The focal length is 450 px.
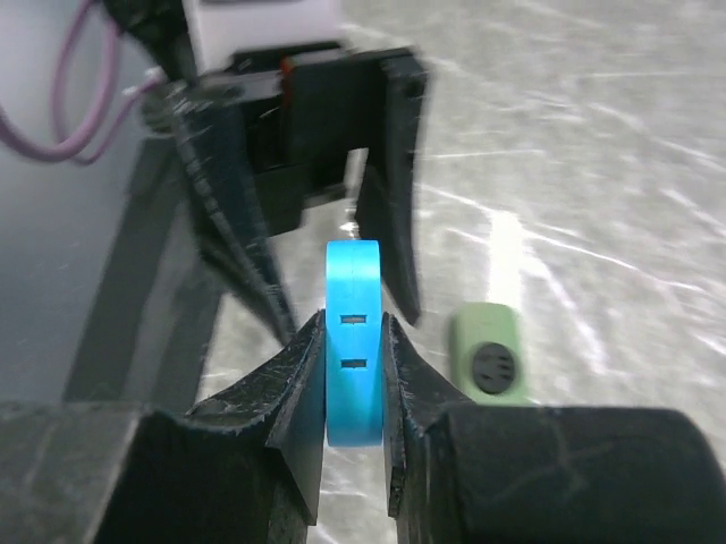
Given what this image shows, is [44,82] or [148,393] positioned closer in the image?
[148,393]

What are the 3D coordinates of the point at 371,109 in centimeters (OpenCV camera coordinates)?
(0.0, -7.4, 20.5)

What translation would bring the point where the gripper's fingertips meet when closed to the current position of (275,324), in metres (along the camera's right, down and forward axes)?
(-0.038, 0.006, 0.049)

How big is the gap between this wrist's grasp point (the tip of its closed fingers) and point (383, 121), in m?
0.097

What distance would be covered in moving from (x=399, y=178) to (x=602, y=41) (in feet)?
1.168

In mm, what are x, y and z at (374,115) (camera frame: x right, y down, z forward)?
(2, -71, 204)

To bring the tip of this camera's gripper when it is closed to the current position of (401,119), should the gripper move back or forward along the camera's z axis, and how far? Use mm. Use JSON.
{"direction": "forward", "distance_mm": 45}

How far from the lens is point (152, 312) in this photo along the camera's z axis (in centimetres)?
39.0

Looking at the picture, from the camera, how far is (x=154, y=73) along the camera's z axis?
484 millimetres

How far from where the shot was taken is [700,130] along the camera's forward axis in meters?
0.386

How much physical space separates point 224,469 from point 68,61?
0.613 metres

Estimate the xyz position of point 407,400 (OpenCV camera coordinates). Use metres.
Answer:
(0.006, 0.023, 0.079)

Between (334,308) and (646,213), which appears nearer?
(334,308)

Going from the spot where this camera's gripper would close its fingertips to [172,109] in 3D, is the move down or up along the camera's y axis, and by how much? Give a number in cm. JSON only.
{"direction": "up", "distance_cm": 7.3}

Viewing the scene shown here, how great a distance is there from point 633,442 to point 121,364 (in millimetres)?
421

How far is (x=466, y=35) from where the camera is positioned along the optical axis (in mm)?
454

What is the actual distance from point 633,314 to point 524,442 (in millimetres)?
366

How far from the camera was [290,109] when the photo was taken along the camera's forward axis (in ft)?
0.605

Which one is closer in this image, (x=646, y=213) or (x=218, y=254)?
(x=218, y=254)

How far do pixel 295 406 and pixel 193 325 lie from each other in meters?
0.335

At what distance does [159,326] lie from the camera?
0.385 meters

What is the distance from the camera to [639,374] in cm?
32.8

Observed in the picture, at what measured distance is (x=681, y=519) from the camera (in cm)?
3.0

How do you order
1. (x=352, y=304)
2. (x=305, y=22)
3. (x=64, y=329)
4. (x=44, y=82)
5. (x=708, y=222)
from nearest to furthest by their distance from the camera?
(x=352, y=304), (x=305, y=22), (x=708, y=222), (x=64, y=329), (x=44, y=82)

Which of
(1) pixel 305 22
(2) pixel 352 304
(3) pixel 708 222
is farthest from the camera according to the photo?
(3) pixel 708 222

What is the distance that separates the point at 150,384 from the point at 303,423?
14.19 inches

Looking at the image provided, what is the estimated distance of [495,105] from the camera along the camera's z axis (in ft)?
1.382
